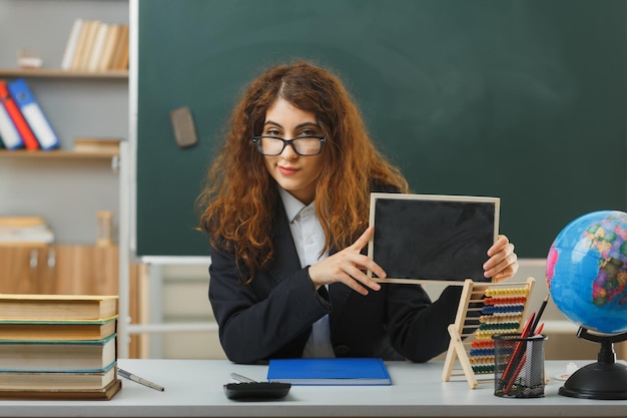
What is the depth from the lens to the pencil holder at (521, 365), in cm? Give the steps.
Edge pixels: (518, 333), (518, 398)
Physical span across the line of sight ≈ 12.0 cm
Span in pixels = 398 - 333 = 65 px
Focal length ≈ 840 px
Depth = focal length * physical span / span in pixels = 840 * 12.0 / 65 = 155.1 cm
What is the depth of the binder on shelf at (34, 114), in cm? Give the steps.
Edge pixels: (14, 80), (53, 149)
Physical span across the line of sight ≈ 43.1 cm
Span in pixels = sqrt((53 - 14)^2 + (149 - 80)^2) = 79 px
Depth = focal length * physical span / span in pixels = 840 * 43.1 / 79 = 458.3 cm
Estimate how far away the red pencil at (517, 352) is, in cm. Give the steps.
Edge pixels: (536, 316), (502, 389)
Physical span across the line of sight ≈ 14.9 cm
Span in pixels = sqrt((536 - 502)^2 + (389 - 316)^2) = 81 px
Depth = focal length * physical span / span in pixels = 840 * 14.9 / 81 = 154.5 cm
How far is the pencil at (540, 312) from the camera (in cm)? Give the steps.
Edge pixels: (548, 294), (529, 336)
Physical span across the line of sight ≈ 8.8 cm
Span in pixels = sqrt((548 - 529)^2 + (336 - 294)^2) = 46 px
Depth = focal length * physical span / span in pixels = 840 * 8.8 / 46 = 160.7 cm
